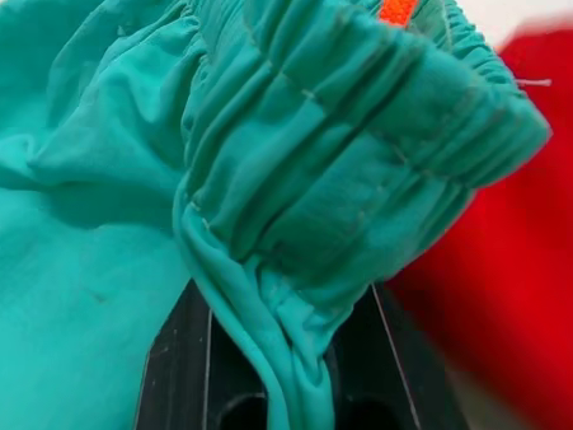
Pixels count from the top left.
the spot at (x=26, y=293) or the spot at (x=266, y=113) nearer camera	spot at (x=266, y=113)
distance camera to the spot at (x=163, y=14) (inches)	4
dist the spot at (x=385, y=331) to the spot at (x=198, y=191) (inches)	1
